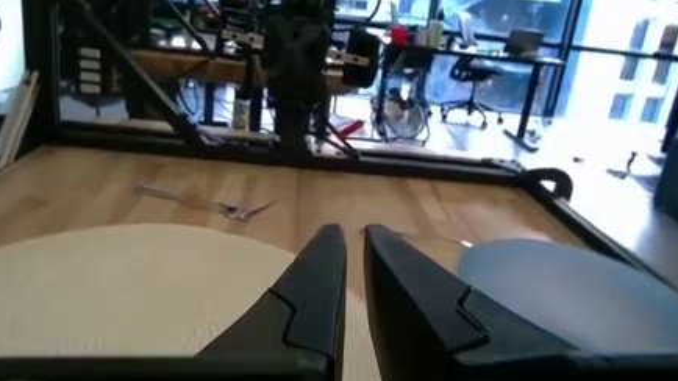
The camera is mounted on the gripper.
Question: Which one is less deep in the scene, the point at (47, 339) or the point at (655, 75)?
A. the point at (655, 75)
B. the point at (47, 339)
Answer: B.

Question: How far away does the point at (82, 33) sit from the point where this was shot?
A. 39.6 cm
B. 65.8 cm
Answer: B.

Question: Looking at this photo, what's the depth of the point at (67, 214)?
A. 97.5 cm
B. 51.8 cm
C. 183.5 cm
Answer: B.

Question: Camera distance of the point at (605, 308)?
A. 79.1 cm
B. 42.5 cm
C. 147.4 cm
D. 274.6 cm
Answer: B.

